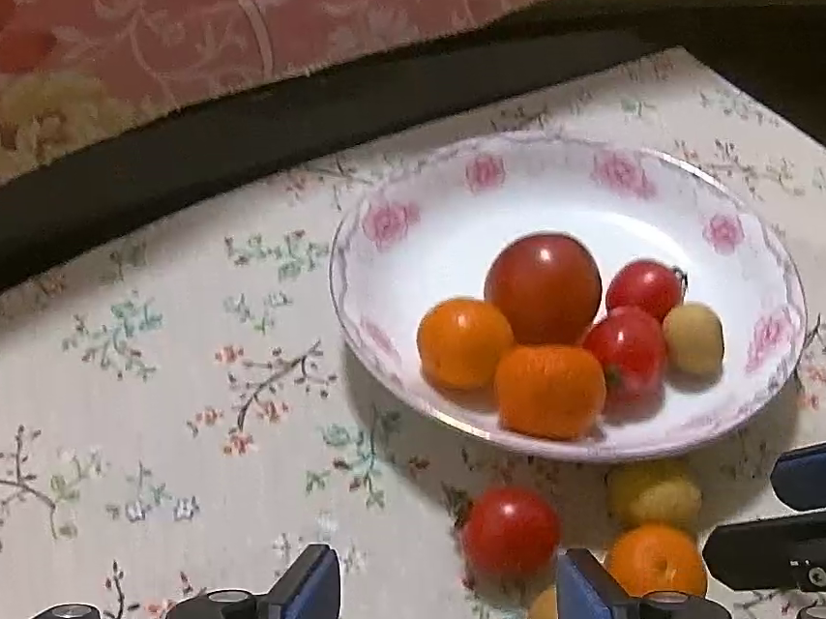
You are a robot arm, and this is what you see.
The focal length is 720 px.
Operator: If a crop mistakenly cut the large tomato seen at (543, 282) out of the photo, which half was kept, left or right?
Robot: left
Operator: Excluding the object nearer the right edge of the view, which one remains, the large tomato seen at (543, 282) or the tan fruit seen at (693, 331)?
Robot: the large tomato
Operator: In the picture, is moving to the tan fruit seen at (693, 331) from the centre a move towards or away from the right edge?
Robot: towards
